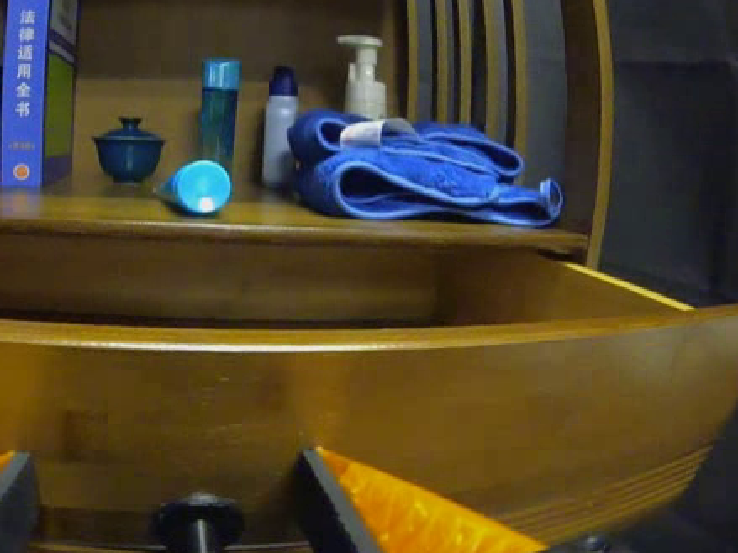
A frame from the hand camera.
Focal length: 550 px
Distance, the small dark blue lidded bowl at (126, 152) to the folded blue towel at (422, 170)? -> 0.278 m
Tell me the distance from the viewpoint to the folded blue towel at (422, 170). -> 0.351 m
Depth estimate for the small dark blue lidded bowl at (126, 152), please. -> 0.453 m
